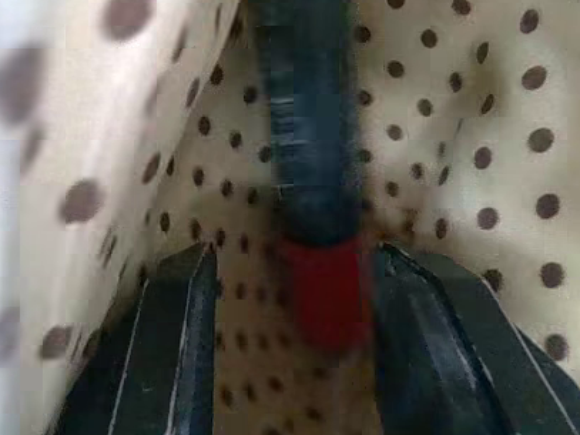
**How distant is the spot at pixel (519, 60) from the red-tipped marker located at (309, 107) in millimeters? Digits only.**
35

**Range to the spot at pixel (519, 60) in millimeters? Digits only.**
94

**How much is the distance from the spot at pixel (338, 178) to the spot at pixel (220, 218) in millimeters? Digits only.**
28

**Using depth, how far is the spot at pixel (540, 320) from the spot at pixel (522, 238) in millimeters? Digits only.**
13

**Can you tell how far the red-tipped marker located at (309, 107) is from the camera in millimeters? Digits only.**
99

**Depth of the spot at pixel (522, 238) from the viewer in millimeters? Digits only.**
91

